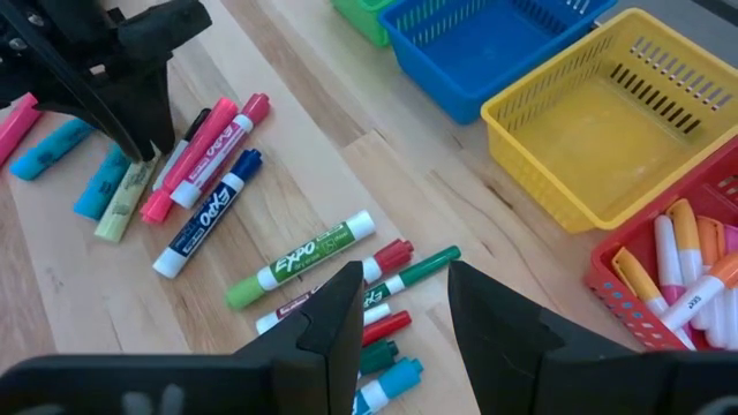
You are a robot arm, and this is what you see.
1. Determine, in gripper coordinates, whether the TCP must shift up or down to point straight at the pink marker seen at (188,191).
down
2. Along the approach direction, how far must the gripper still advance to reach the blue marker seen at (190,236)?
6.5 inches
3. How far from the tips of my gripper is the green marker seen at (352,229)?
6.6 inches
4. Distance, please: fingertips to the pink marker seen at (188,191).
9.9 inches
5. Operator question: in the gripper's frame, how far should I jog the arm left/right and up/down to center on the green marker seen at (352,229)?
left 1.0 inches, down 2.2 inches
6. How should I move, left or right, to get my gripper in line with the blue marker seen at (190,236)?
left
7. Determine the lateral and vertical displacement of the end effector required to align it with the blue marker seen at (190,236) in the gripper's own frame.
left 5.9 inches, down 2.6 inches
